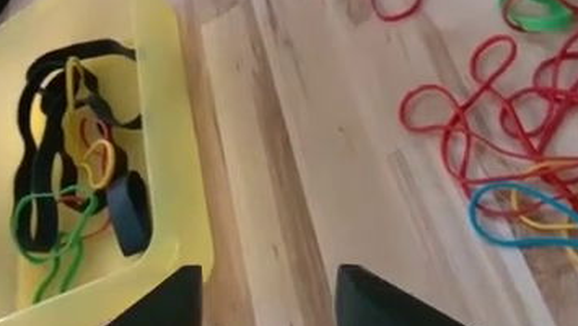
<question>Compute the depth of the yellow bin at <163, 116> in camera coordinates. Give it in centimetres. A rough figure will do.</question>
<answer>31 cm</answer>
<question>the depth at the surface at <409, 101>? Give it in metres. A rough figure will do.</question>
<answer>0.29 m</answer>
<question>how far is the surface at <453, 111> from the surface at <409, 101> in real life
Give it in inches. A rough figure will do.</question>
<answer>1 in</answer>
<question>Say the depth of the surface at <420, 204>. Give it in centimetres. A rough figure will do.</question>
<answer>26 cm</answer>
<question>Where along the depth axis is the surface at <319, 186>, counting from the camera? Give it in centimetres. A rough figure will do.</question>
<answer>29 cm</answer>
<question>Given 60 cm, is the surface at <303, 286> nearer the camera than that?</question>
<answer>yes</answer>
